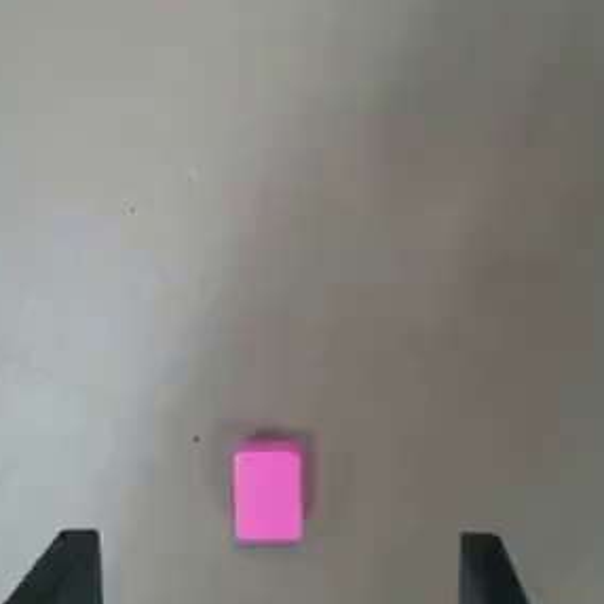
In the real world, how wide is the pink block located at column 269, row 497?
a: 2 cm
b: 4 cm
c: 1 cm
a: 2 cm
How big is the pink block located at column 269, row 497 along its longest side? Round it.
4 cm
